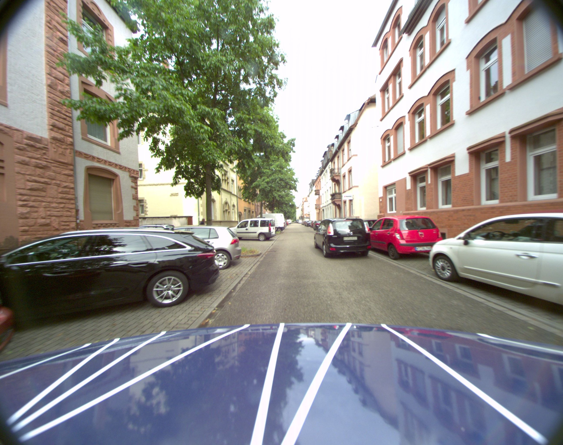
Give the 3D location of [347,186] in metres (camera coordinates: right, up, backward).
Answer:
(7.93, 4.62, -24.06)

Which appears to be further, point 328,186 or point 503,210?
point 328,186

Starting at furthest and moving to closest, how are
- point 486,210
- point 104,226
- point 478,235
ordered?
point 104,226
point 486,210
point 478,235

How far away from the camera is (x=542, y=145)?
5535mm

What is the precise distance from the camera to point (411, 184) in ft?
36.6

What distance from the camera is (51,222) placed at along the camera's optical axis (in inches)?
258

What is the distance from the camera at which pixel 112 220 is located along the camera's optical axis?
9.19 metres

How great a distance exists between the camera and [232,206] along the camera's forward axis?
26.9 m

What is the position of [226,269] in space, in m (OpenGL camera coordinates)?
(-1.80, -1.43, -6.35)

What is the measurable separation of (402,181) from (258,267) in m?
10.4

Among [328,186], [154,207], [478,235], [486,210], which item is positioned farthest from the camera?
[328,186]

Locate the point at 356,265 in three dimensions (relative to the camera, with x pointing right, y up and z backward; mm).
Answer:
(2637, -1441, -7049)

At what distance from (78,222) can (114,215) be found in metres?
1.65

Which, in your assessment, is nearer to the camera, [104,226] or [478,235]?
[478,235]

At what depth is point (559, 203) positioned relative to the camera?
498 centimetres

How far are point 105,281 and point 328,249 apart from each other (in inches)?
227

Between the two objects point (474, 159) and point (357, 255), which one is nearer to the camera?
point (357, 255)

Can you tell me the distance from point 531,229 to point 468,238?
0.96 metres

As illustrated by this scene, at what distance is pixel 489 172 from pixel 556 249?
629cm

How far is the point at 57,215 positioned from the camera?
6.72 m

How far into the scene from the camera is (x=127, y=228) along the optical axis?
981 cm

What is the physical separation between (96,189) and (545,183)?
15.9 metres

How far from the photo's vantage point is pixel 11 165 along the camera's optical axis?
564 centimetres
